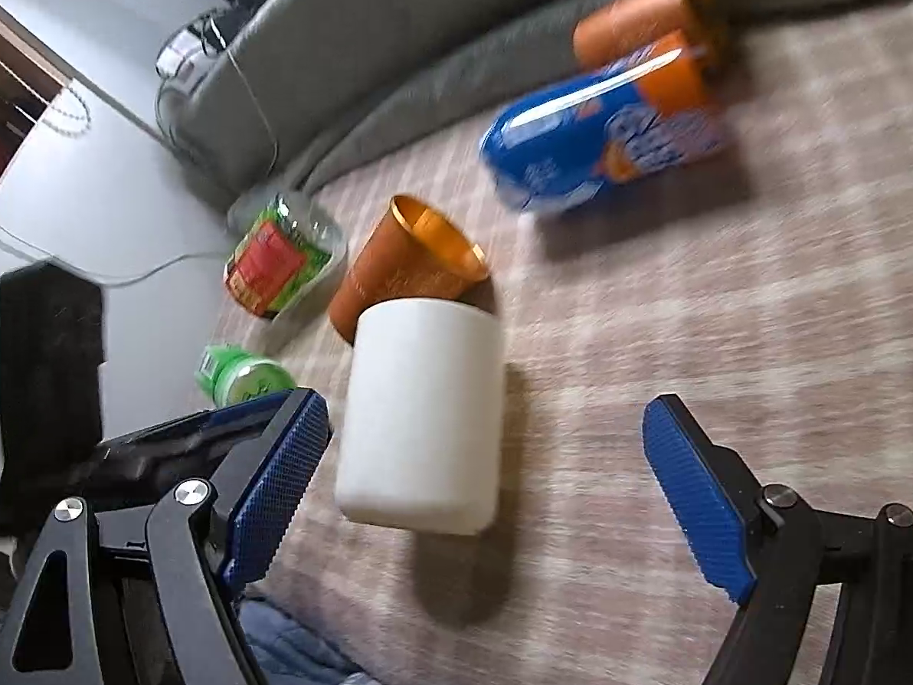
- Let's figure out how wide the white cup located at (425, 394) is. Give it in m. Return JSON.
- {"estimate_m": 0.069}
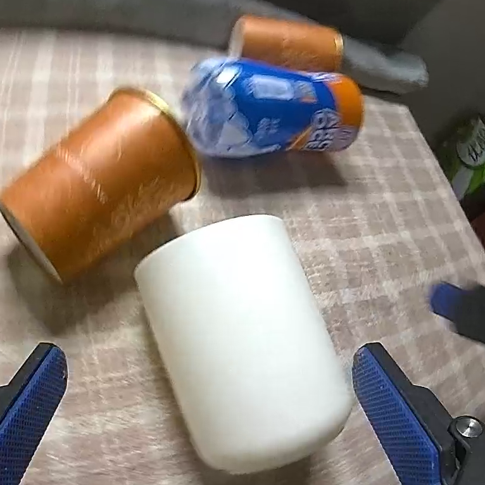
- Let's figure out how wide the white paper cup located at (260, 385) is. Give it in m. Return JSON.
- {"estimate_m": 0.067}
